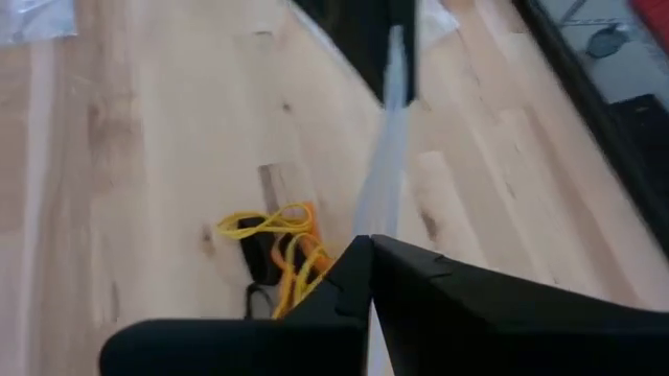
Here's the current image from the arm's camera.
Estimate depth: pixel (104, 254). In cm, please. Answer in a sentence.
The camera is 25 cm from pixel (104, 254).
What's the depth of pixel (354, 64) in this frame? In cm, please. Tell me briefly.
12 cm, roughly.
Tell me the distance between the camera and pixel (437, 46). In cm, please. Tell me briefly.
Roughly 39 cm.
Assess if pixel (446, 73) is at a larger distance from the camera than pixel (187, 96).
yes
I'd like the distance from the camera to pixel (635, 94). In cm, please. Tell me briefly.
Roughly 142 cm from the viewpoint.
